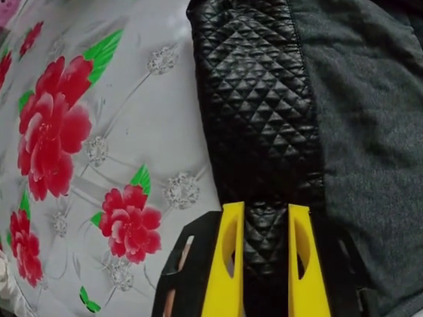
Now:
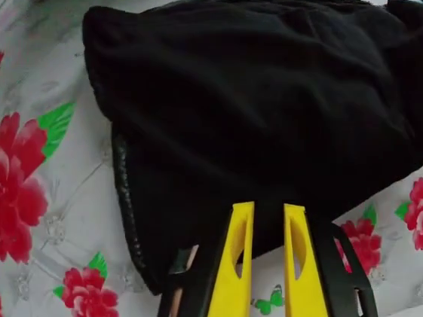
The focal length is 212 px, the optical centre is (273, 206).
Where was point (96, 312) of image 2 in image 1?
[135, 237]
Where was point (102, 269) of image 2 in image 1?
[146, 185]
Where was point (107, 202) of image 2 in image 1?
[155, 109]
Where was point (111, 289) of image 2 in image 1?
[154, 207]
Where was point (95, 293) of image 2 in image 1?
[136, 214]
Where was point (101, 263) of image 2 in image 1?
[144, 178]
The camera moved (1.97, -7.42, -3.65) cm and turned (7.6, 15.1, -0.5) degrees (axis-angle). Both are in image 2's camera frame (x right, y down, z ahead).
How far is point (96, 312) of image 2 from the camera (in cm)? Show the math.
Same point in image 1: (135, 237)
Lens distortion: too large to triangulate
Depth ≈ 18.6 cm
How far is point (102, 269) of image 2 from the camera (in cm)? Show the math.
Same point in image 1: (146, 185)
Lens distortion: too large to triangulate
Depth ≈ 19.4 cm
